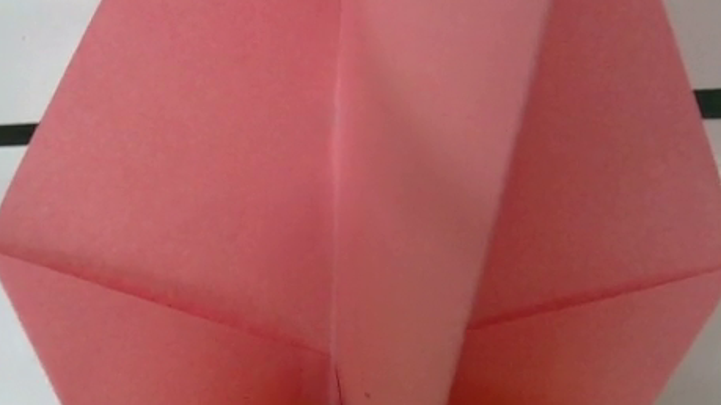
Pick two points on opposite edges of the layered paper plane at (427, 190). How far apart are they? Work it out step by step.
Physical size ≈ 10.4 cm
Endpoints: (89, 25), (701, 324)
Size in pixels = √((701 − 89)² + (324 − 25)²) = 681 px
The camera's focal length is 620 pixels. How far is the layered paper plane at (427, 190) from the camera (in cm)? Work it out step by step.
Distance = focal length × physical size / size in pixels = 620 × 10.4 / 681 = 9.5 cm
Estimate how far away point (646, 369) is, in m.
0.087
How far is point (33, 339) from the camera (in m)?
0.112
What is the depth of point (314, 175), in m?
0.096
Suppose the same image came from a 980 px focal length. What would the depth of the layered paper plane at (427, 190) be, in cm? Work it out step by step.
Distance = focal length × physical size / size in pixels = 980 × 10.4 / 681 = 15.0 cm
